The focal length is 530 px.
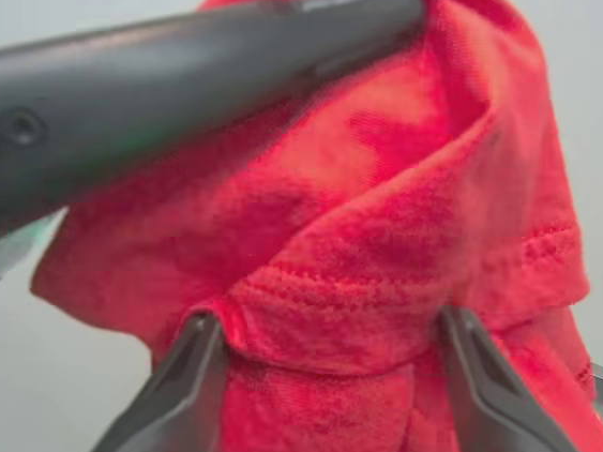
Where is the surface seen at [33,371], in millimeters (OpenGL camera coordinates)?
(-274, -149, -532)

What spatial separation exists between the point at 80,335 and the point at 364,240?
54.2cm

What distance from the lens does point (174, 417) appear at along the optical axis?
0.079 m

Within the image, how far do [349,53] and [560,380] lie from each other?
92mm

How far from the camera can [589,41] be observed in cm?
53.7

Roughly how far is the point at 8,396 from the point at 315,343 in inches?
20.97

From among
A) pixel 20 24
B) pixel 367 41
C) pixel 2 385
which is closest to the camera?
pixel 367 41

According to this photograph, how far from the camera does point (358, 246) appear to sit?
0.318ft

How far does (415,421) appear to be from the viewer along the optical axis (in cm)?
11.2

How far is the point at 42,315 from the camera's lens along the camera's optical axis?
1.725ft

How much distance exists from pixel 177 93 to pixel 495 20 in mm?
66

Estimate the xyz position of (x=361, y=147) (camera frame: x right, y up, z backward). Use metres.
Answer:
(0.012, 0.015, -0.105)

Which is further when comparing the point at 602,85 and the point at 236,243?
the point at 602,85

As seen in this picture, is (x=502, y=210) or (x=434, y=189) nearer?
(x=434, y=189)

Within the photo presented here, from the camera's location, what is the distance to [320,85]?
4.11 inches

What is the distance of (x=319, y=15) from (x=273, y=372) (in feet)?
0.225

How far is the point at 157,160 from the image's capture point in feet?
0.305

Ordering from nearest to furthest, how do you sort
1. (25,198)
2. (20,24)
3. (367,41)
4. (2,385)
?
(25,198), (367,41), (20,24), (2,385)

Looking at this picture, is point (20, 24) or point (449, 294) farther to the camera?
point (20, 24)

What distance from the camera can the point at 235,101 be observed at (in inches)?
3.71

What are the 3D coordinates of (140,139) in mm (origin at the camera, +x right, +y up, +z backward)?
(-26, 14, -88)

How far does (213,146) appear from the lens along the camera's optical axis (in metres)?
0.103
